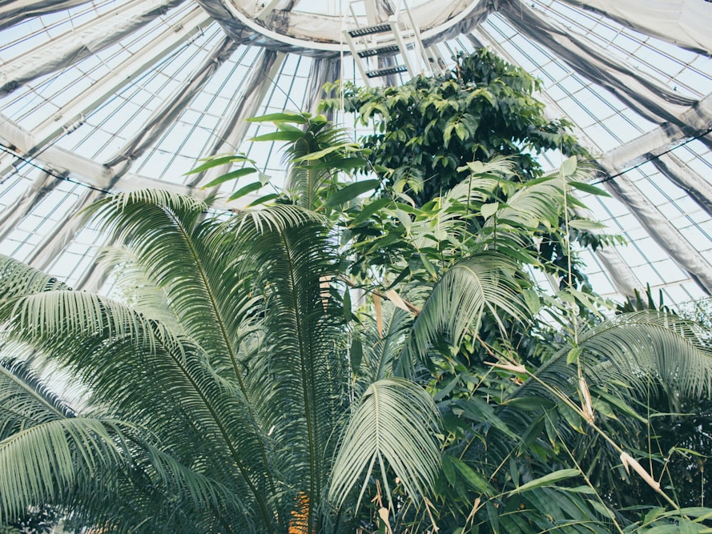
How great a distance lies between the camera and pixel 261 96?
40.3 ft

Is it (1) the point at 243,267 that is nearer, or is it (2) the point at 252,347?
(1) the point at 243,267

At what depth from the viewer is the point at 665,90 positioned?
1080 cm

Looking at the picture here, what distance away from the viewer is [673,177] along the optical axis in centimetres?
1234

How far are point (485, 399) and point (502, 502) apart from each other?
0.78 metres

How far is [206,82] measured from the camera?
11958 mm

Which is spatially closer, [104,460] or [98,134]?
[104,460]

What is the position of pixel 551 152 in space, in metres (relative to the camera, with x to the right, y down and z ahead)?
(3.76, -2.20, 12.57)

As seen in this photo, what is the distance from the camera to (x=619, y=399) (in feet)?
10.6

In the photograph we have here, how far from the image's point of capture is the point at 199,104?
42.9 ft

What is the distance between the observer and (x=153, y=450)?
10.9 feet

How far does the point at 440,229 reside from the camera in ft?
11.3

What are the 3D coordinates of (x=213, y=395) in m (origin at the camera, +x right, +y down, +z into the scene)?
(-0.91, 0.82, 4.16)

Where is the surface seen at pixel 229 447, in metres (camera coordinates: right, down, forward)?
(-0.81, 1.16, 4.18)

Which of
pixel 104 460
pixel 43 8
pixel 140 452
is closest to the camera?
pixel 104 460

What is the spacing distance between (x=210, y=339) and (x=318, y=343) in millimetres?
731

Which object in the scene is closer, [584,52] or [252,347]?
[252,347]

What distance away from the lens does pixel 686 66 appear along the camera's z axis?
11.6 metres

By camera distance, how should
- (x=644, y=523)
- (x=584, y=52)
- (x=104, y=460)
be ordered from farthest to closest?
(x=584, y=52)
(x=104, y=460)
(x=644, y=523)

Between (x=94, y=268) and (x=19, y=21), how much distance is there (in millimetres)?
6037

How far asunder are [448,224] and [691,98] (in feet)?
30.0

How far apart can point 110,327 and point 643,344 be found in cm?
281

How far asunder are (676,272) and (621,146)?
467 centimetres
